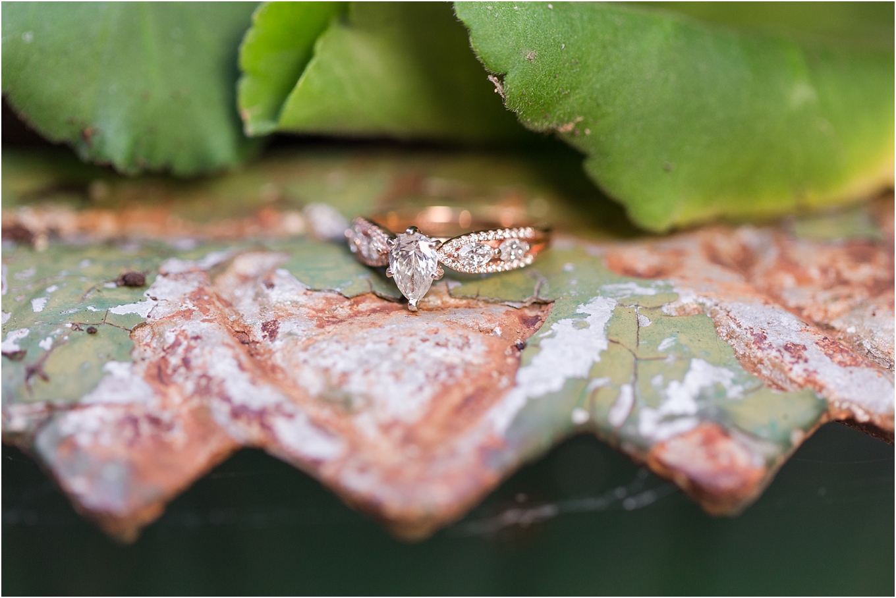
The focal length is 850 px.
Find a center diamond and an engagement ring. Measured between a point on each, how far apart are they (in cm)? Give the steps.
Center diamond: pixel (413, 265), depth ~ 8.2 cm
Engagement ring: pixel (440, 245), depth ~ 8.5 cm
Gap in the image plane ~ 0.3 cm
Depth gap = 8.5 - 8.2 = 0.3 cm
Distance = sqrt(gap in the image plane**2 + depth gap**2) = sqrt(0.3**2 + 0.3**2) = 0.4 cm
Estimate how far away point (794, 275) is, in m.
0.095
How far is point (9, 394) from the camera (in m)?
0.069
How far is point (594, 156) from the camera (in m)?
0.092
